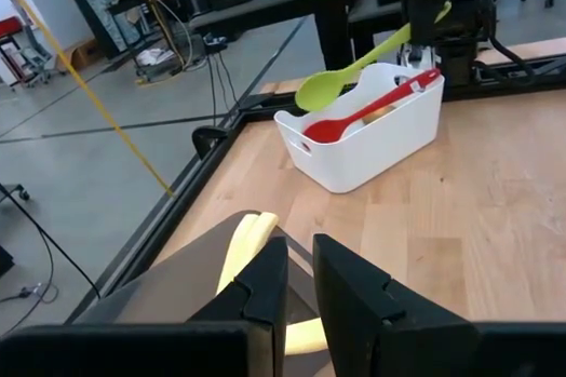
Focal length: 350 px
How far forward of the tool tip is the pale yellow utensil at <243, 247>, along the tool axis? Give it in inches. 6.7
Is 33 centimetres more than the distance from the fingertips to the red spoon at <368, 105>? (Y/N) N.
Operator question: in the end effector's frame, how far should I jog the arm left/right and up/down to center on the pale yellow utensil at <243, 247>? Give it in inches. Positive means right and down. (-1.1, 3.9)
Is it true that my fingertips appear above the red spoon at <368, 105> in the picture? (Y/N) N.
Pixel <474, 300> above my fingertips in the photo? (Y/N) N.
